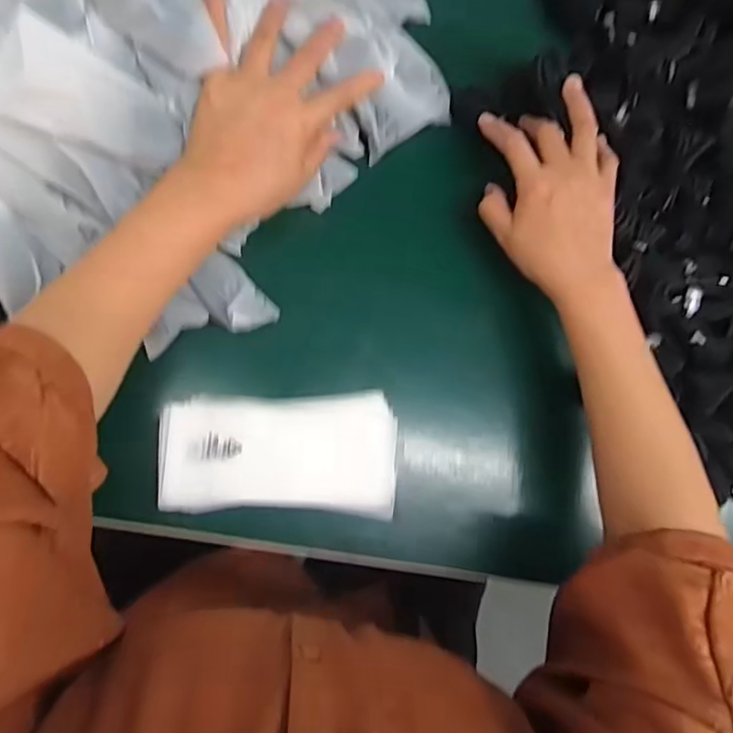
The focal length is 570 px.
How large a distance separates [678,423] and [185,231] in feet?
1.18

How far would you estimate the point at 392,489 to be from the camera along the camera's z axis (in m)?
0.46

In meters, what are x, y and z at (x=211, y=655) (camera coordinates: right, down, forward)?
(-0.082, 0.152, 0.303)

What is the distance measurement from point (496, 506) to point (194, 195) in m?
0.34

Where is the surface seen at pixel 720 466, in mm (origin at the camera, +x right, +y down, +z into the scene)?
(300, 84, 487)

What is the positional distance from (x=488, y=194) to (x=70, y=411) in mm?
343

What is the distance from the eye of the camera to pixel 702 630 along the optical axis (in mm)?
312

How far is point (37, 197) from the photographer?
0.39m

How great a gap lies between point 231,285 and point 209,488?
0.504ft

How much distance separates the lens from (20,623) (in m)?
0.25

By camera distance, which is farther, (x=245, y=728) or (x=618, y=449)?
(x=618, y=449)

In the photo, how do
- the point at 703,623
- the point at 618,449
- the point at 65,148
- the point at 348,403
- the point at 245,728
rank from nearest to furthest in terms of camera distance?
the point at 245,728, the point at 703,623, the point at 65,148, the point at 618,449, the point at 348,403

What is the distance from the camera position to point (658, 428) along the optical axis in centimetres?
39.4

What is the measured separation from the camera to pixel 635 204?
0.49 m

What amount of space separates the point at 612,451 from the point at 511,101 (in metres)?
0.31

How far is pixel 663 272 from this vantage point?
18.62 inches

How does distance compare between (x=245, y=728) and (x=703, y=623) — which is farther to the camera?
(x=703, y=623)

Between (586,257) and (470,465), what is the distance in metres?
0.19

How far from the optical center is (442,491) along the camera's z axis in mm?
473

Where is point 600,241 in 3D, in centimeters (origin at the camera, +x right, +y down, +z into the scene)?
(17.5, -9.4, 42.9)

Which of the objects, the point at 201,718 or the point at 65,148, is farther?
the point at 65,148

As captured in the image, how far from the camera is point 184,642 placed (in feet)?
1.03

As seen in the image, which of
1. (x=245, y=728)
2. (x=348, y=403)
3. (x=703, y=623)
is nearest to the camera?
(x=245, y=728)
